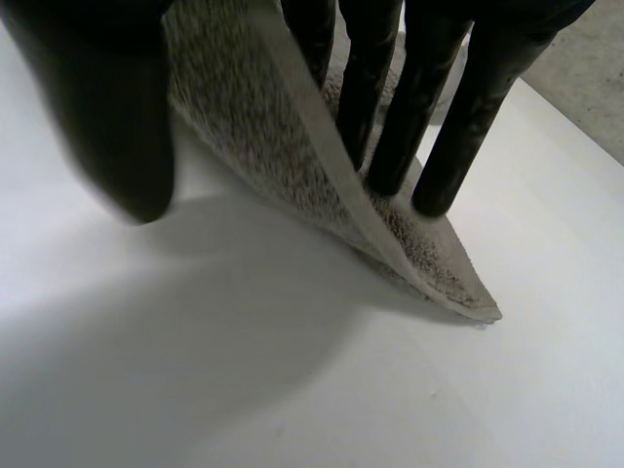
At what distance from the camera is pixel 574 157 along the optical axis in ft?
1.466

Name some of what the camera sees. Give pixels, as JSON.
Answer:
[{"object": "towel", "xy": [293, 146]}]

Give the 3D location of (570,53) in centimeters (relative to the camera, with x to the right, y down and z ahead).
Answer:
(36.1, -24.5, 52.3)

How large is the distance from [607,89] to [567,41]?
0.085 metres

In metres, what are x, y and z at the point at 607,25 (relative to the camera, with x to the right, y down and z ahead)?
(0.385, -0.264, 0.491)

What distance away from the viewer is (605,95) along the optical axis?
1.673 ft

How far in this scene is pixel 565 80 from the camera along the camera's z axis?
21.14 inches

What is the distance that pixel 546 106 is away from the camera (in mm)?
525

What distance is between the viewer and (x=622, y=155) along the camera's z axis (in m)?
0.514

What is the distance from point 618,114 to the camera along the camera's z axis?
0.506m

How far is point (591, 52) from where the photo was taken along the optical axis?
509 mm

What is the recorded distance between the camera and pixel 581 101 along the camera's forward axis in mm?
530
